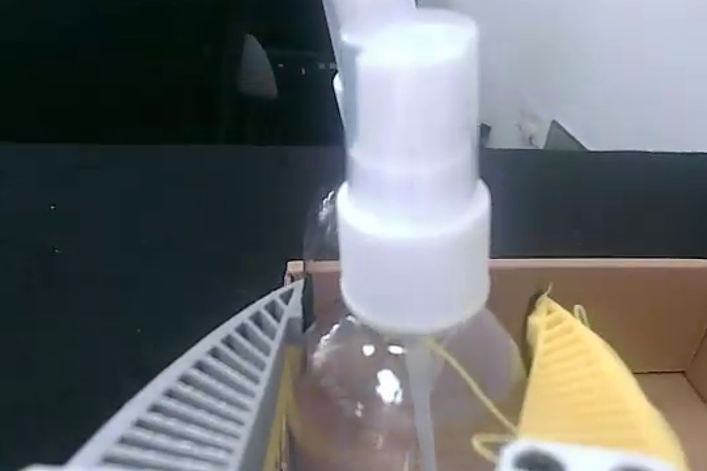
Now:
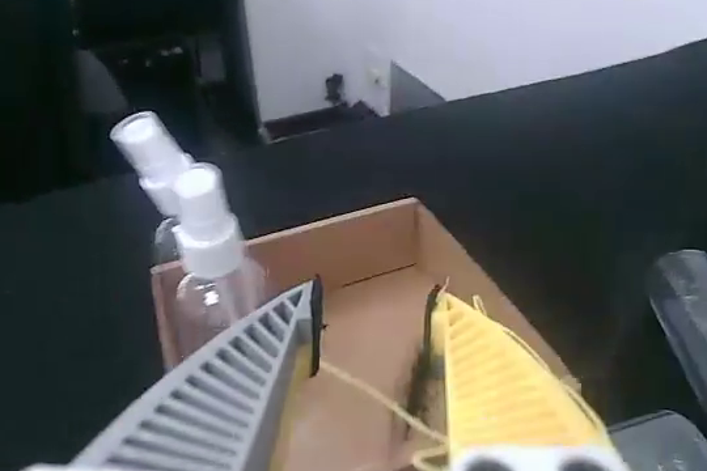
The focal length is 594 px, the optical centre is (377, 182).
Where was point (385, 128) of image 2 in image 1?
[601, 167]
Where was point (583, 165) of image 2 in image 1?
out of view
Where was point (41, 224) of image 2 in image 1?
[154, 171]
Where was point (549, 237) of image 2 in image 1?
out of view
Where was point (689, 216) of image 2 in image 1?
out of view
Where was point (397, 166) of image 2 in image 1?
[621, 218]
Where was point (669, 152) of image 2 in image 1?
out of view
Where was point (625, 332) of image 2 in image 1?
out of view
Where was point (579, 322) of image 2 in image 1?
out of view
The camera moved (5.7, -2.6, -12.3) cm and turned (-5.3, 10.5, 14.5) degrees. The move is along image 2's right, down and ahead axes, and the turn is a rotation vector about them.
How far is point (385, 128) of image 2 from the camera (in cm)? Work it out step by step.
Match in image 1: (601, 167)
Lens distortion: small
Corrected for the turn = (601, 167) rotated by (5.3, -10.5, -14.5) degrees = (469, 74)
Parallax in x = 469 - 385 = 84 px
Pixels from centre = 469 - 377 = 92 px
Depth = (focal length * move right - pixels from centre * move ahead) / parallax = (594 * 5.7 - 92 * (-12.3)) / 84 = (3385.8 - (-1131.6)) / 84 = 4517.4 / 84 = 53.8 cm
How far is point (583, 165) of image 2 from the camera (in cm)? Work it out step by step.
Match in image 1: out of view, so can't triangulate
Estimated depth: about 48.0 cm
